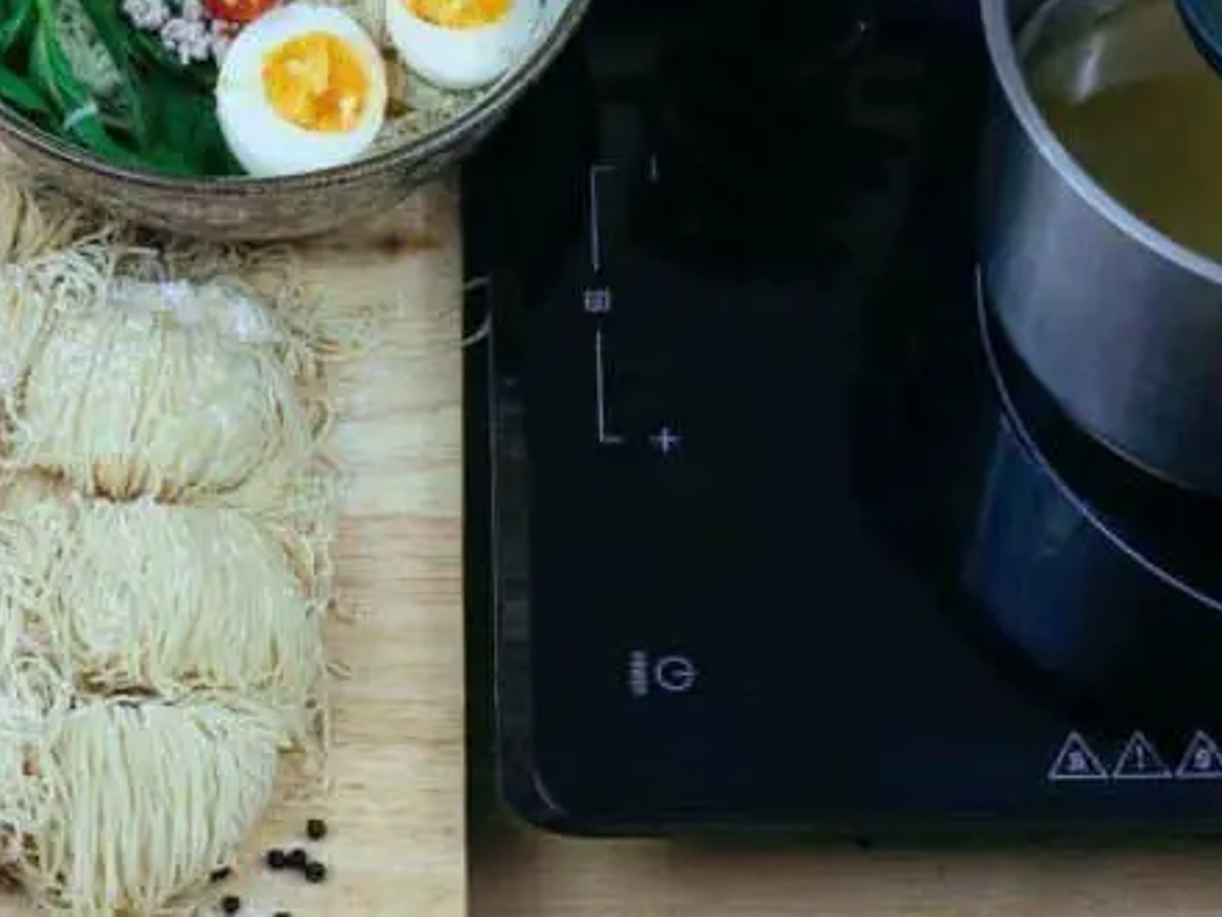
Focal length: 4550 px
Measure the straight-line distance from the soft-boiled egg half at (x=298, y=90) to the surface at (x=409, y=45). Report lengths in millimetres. 31 millimeters.
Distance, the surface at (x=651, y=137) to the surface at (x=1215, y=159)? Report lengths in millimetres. 148 millimeters.
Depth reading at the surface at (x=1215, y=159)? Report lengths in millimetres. 1059 millimeters.
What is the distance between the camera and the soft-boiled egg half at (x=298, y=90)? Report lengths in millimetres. 1115 millimeters.
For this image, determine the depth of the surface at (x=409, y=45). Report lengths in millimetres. 1127 millimeters.
